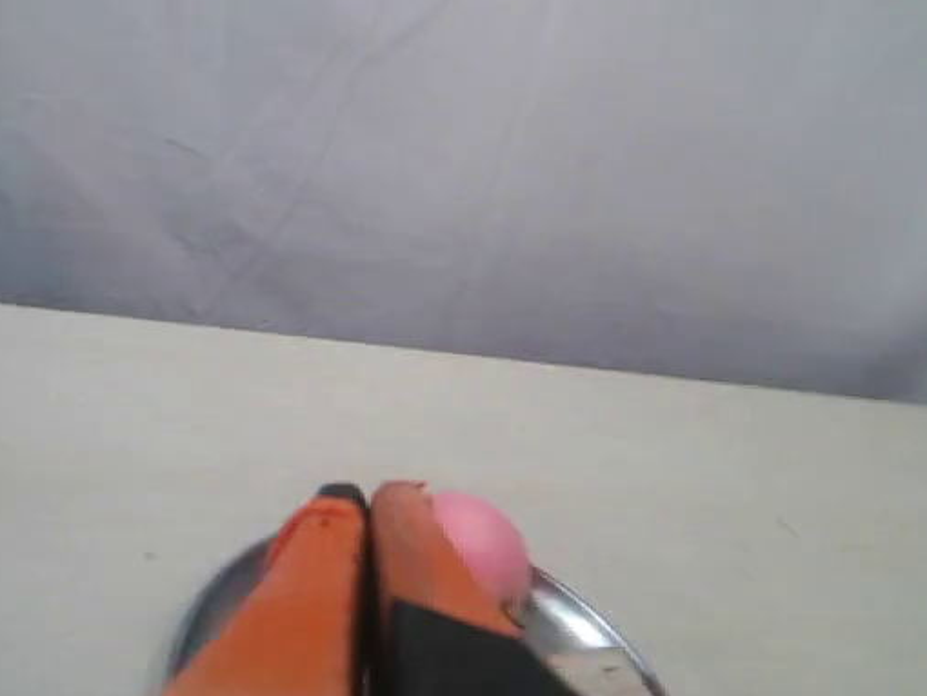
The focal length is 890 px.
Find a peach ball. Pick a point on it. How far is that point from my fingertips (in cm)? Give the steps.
Where the fingertips would meet: at (374, 547), depth ≈ 12.0 cm
Peach ball: at (484, 540), depth ≈ 46.5 cm
Forward = object depth − fingertip depth = 46.5 − 12.0 = 34.5 cm
Right of the fingertips ≈ 6.2 cm
Down from the fingertips ≈ 8.8 cm
Distance = √(forward² + right² + down²) = √(34.5² + 6.2² + 8.8²) = 36.1 cm
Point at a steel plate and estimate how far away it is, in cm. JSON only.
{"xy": [609, 651], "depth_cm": 44.9}
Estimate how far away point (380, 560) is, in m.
0.10
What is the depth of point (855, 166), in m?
0.93
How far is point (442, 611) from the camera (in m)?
0.08
